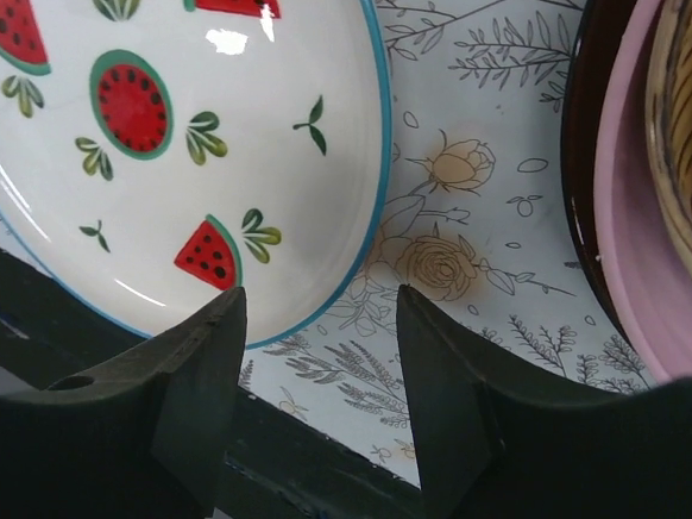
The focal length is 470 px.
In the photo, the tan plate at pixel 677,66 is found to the right of the gripper.
